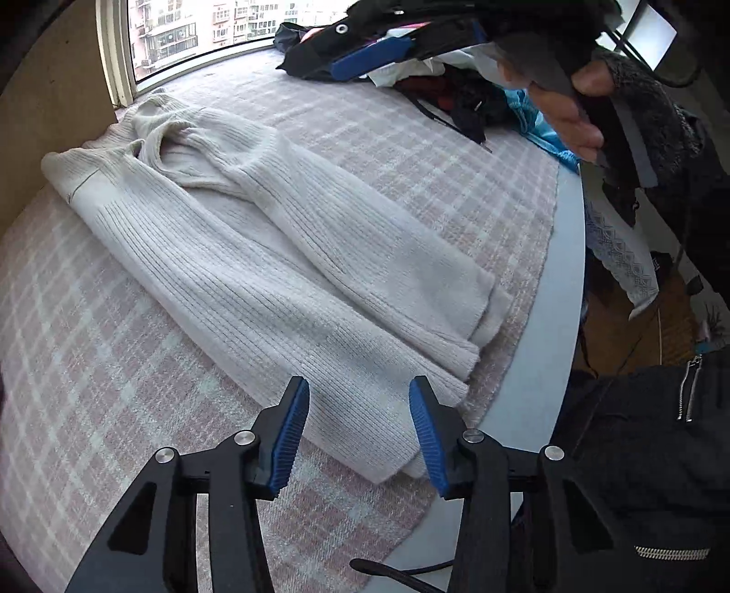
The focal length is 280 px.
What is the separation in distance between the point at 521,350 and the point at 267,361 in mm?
184

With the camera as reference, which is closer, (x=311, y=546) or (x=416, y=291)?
(x=311, y=546)

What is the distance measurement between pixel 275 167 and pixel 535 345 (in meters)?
0.254

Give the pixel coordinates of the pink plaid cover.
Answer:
(91, 388)

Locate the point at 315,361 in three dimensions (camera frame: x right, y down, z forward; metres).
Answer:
(-0.025, 0.027, 0.149)

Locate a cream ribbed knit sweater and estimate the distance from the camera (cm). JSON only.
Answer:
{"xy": [274, 256], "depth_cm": 17.7}

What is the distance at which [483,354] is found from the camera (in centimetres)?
18.5

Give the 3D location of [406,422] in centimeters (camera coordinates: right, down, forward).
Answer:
(2.4, 6.2, 14.5)

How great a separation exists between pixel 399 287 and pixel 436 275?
26 millimetres

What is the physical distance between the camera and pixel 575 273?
25.6 cm

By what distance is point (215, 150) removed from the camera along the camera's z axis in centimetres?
19.9

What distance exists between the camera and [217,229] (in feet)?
0.560

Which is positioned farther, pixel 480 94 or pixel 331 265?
pixel 480 94

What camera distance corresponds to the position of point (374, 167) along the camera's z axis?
0.813ft

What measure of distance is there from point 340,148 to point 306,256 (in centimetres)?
15.0

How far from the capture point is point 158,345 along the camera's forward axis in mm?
141

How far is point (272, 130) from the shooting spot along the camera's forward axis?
0.689 ft

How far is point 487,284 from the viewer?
18.0 centimetres

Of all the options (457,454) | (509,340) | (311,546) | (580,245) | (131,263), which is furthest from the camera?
(580,245)
